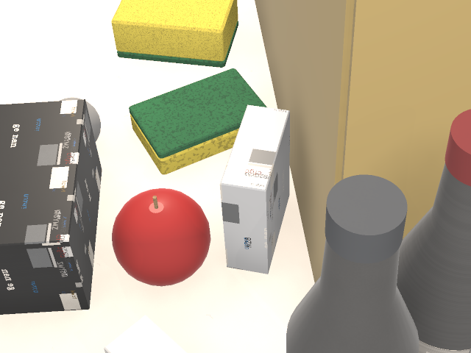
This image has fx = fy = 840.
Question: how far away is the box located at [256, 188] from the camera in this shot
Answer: 0.516 m

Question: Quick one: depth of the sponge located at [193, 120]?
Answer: 0.650 m

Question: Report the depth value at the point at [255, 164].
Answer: 0.530 m

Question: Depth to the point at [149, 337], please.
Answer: 0.505 m

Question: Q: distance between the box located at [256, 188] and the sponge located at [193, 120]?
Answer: 0.150 m

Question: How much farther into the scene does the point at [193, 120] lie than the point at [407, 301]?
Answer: 0.254 m

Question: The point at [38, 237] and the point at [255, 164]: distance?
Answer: 0.141 m

